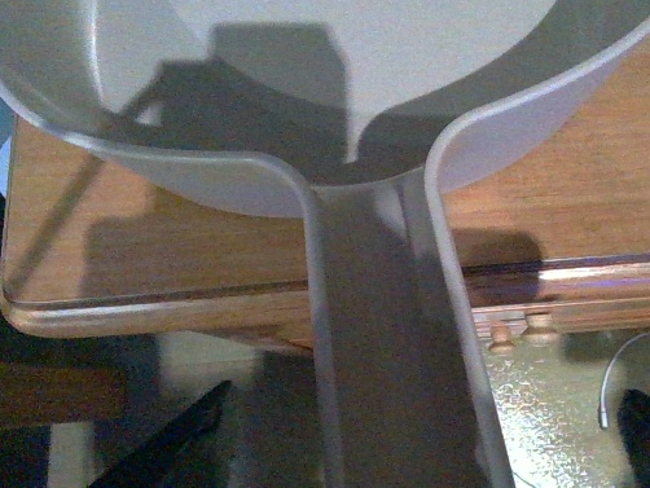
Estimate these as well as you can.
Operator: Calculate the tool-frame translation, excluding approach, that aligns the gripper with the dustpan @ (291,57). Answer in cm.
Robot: The in-plane displacement from the gripper axis to the dustpan @ (291,57) amounts to 4.3 cm left and 5.0 cm up.
